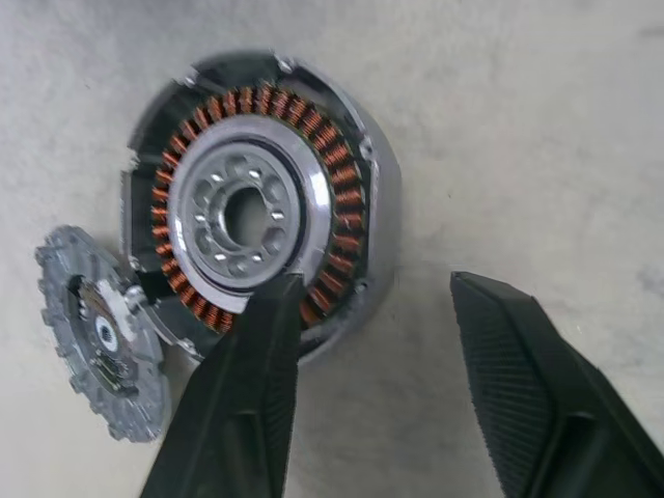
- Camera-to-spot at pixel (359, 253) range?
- Judging by eye, the spot at pixel (359, 253) is 108 mm from the camera.
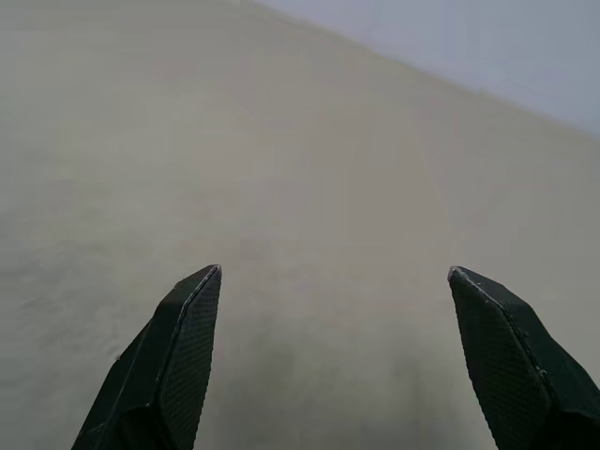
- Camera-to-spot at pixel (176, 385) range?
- Judging by eye, the spot at pixel (176, 385) is 70 mm from the camera.
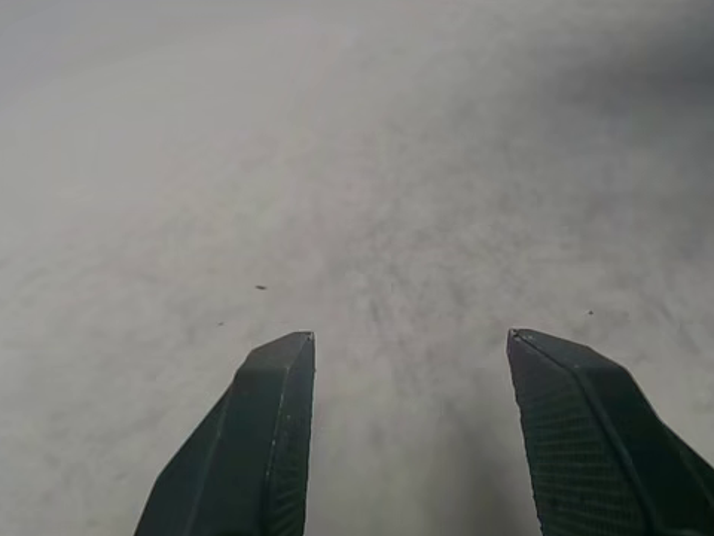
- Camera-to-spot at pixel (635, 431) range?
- Judging by eye, the spot at pixel (635, 431) is 67 mm from the camera.
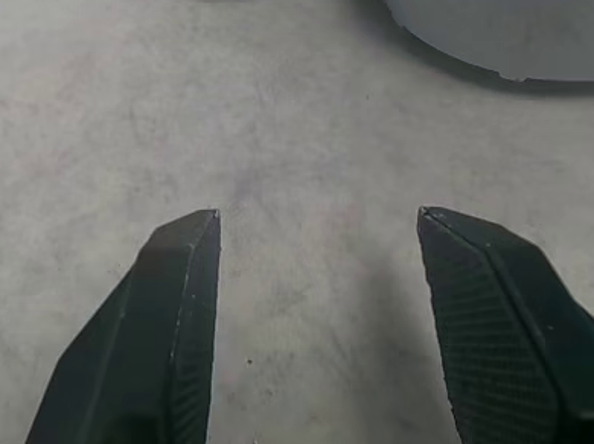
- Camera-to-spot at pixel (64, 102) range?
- Judging by eye, the spot at pixel (64, 102) is 139 mm from the camera.
